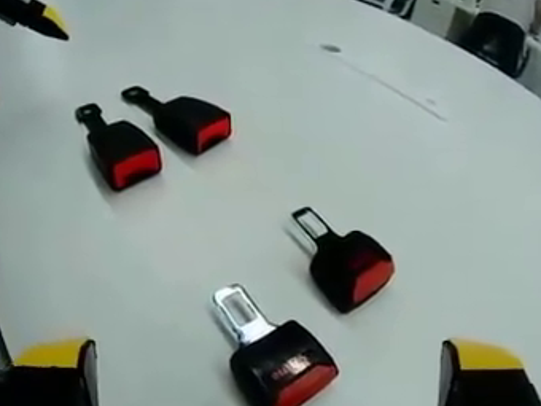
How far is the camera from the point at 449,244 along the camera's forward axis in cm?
30.7

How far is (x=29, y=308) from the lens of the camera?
186 mm

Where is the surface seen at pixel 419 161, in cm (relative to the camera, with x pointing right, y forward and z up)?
(19.3, 40.7, 5.4)

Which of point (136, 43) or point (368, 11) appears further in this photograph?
point (368, 11)

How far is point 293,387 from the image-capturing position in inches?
6.63

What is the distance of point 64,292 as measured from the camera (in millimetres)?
203

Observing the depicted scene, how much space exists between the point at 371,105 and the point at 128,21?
52.0 centimetres

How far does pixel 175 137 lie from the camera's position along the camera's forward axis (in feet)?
1.081

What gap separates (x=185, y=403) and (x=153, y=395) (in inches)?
0.78

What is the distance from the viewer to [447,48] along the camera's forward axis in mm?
979

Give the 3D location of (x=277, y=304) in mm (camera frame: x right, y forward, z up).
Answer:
(6, 233, -72)

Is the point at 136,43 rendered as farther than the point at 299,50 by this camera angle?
No

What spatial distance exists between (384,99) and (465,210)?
0.832ft

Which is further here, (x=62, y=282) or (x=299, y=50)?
(x=299, y=50)

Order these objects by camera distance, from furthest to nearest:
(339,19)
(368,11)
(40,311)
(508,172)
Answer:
1. (368,11)
2. (339,19)
3. (508,172)
4. (40,311)

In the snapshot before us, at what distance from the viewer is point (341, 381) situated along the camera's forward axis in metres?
0.197

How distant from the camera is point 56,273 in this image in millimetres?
212

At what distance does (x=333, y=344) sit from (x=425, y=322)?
0.084m

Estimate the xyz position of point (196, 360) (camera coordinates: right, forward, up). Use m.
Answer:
(-0.046, 0.192, -0.099)

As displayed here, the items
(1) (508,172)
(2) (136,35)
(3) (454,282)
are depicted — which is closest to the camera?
(3) (454,282)

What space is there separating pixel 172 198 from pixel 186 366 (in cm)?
14.9

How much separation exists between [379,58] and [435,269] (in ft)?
1.810

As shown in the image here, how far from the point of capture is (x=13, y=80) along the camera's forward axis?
38.7 centimetres
